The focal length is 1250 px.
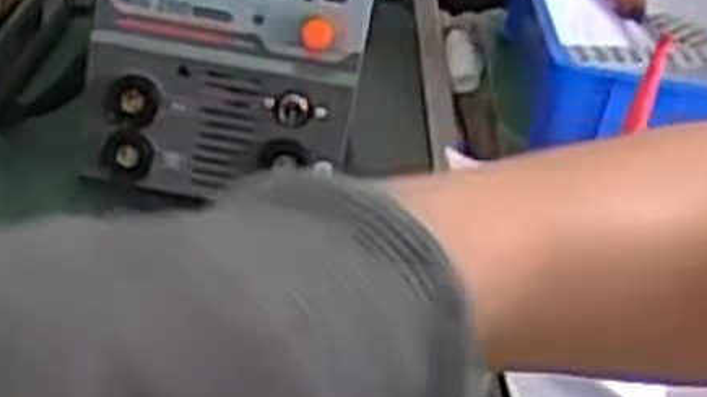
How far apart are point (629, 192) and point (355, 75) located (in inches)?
16.91

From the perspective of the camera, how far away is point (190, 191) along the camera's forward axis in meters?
0.763

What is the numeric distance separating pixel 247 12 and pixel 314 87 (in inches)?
2.29

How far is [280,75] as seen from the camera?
72.3 cm

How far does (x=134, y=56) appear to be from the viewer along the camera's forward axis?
2.370 feet

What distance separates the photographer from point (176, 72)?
28.56 inches

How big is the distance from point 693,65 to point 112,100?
427mm

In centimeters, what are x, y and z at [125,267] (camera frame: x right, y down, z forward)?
(-3.6, 1.1, 19.4)

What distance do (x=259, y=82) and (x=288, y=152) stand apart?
1.87 inches

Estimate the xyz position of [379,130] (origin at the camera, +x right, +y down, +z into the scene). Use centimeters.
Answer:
(2.1, -5.6, 104.8)

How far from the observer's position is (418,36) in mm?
1163

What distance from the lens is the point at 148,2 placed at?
0.712 m

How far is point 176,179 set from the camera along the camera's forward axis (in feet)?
2.478

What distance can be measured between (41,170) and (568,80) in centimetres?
35.2

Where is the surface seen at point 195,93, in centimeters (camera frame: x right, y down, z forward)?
(-9.3, -6.2, 72.8)

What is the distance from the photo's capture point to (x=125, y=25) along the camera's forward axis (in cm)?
71.8

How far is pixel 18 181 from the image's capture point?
0.794 metres

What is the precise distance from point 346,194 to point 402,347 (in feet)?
0.100
